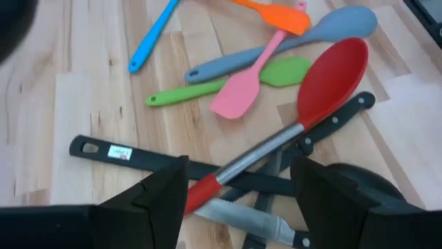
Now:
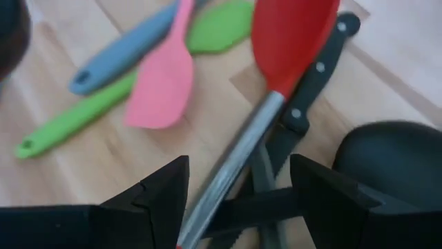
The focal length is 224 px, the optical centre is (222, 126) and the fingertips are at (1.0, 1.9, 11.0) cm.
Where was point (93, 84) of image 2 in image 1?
[197, 79]
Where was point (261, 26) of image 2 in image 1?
[309, 81]
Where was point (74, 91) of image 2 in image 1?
[185, 79]
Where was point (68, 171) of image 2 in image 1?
[167, 122]
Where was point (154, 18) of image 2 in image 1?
[245, 53]
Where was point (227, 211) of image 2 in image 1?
[244, 178]
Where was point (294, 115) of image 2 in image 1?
[306, 142]
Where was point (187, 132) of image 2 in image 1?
[240, 127]
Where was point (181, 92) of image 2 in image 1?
[246, 103]
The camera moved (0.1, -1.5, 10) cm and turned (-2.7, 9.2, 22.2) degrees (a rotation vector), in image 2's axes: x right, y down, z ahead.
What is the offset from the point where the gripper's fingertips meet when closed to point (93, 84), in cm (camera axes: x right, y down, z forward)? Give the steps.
Same point in image 1: (197, 79)
Lens distortion: small
Corrected for the turn = (197, 79) rotated by (2.7, -9.2, -22.2) degrees = (141, 87)
Disparity in x = 141 − 93 = 48 px
Pixels from centre = 141 − 222 = -81 px
Depth = (focal length × move right − pixels from centre × move ahead) / disparity = (224 × 0.1 − (-81) × 10) / 48 = (22.4 − (-810)) / 48 = 832.4 / 48 = 17.3 cm
Right of the camera = (x − centre x) × depth / focal length = (93 − 222) × 17.3 / 224 = -10.0 cm
Down from the camera = (y − centre y) × depth / focal length = (84 − 126) × 17.3 / 224 = -3.2 cm
From the fingertips = (right, down, depth) − fingertips = (-10.0, -3.2, 17.3) − (1.0, 1.9, 11.0) = (-11.0, -5.1, 6.3) cm
Would closing now pinch that exact spot? no
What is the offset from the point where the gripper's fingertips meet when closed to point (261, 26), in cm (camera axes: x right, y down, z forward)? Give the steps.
Same point in image 1: (309, 81)
Lens distortion: small
Corrected for the turn = (309, 81) rotated by (2.7, -9.2, -22.2) degrees = (247, 50)
Disparity in y = 50 − 26 = 24 px
Pixels from centre = 50 − 126 = -76 px
Depth = (focal length × move down − pixels from centre × move ahead) / disparity = (224 × (-1.5) − (-76) × 10) / 24 = (-336 − (-760)) / 24 = 424 / 24 = 17.7 cm
Right of the camera = (x − centre x) × depth / focal length = (261 − 222) × 17.7 / 224 = 3.1 cm
Down from the camera = (y − centre y) × depth / focal length = (26 − 126) × 17.7 / 224 = -7.9 cm
From the fingertips = (right, down, depth) − fingertips = (3.1, -7.9, 17.7) − (1.0, 1.9, 11.0) = (2.1, -9.8, 6.7) cm
Would closing now pinch that exact spot? no
